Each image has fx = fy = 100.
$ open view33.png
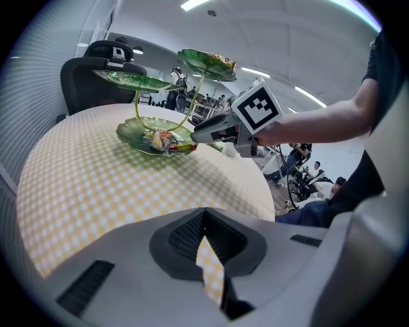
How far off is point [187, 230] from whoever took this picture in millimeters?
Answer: Approximately 70 millimeters
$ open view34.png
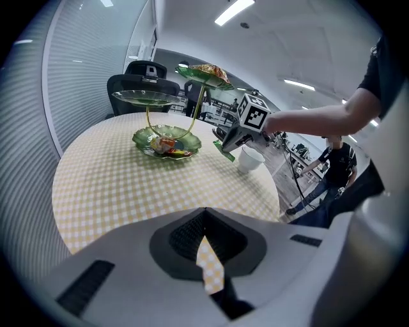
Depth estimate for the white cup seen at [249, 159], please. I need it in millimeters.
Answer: Approximately 347 millimeters
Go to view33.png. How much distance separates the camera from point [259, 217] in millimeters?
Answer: Approximately 223 millimeters
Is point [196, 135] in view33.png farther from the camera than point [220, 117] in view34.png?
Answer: No
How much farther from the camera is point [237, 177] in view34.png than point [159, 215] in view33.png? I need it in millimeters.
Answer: 211 millimeters
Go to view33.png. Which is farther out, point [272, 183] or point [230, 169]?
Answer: Point [272, 183]
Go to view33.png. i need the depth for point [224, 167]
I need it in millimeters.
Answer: Approximately 354 millimeters
